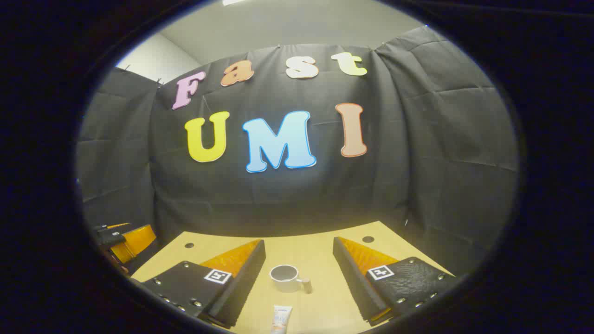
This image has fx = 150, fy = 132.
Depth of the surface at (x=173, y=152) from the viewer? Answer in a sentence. From the lens, the surface at (x=173, y=152) is about 29.3 inches away.
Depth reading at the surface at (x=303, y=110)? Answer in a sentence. The camera sees the surface at (x=303, y=110) at a depth of 28.4 inches.
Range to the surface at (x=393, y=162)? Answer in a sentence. From the lens, the surface at (x=393, y=162) is about 29.2 inches away.
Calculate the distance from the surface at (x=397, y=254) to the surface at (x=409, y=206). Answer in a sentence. The real-world distance between the surface at (x=397, y=254) and the surface at (x=409, y=206) is approximately 22.3 inches.
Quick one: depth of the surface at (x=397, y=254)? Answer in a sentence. The depth of the surface at (x=397, y=254) is 12.5 inches.
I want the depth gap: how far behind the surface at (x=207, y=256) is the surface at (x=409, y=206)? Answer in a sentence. The depth of the surface at (x=409, y=206) exceeds that of the surface at (x=207, y=256) by 14.2 inches.
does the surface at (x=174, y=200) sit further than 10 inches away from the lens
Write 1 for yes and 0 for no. 1
